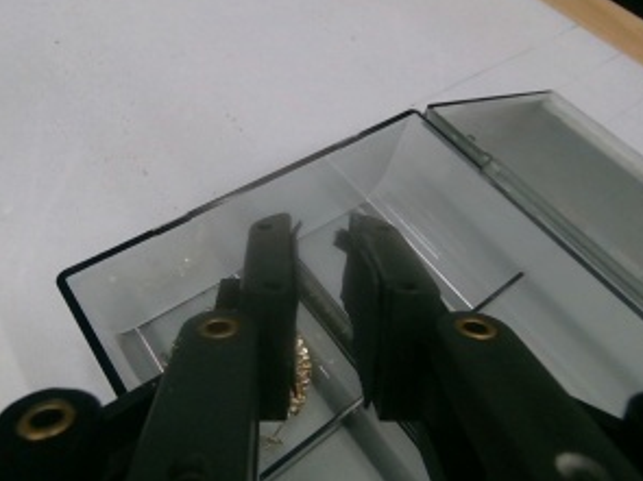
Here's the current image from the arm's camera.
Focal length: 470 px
Operator: What's nearer the camera in this picture, point column 299, row 64 or point column 127, row 194?
Robot: point column 127, row 194
Operator: Please report the distance between the lens and point column 70, row 155. Measure in inches. Number only.
Robot: 7.0
Operator: Let me know the depth of point column 295, row 458. Measure in inches. Number only.
Robot: 5.3
Operator: Between point column 188, row 342 and point column 70, row 155, what's the distance? Measure in inches. Number only.
Robot: 5.7
Operator: So how far away from us is point column 317, row 449 in this picture? Measure in inches. Number only.
Robot: 5.4
Operator: What's the 3D distance point column 317, row 449 to point column 299, row 64? Measure in inches. Number only.
Robot: 7.0
